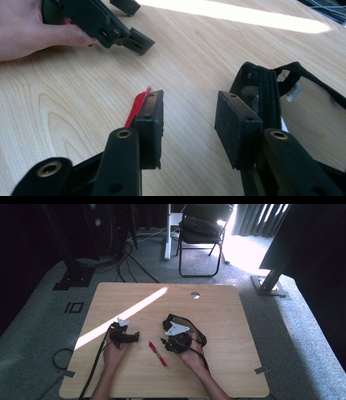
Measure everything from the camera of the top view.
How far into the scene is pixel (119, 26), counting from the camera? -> 0.186 meters
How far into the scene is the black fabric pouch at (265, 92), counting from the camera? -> 0.131 meters
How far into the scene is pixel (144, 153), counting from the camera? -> 0.078 meters
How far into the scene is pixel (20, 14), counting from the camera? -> 0.177 meters
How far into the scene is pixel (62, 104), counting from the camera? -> 0.191 meters
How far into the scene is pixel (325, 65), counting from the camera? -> 0.266 meters
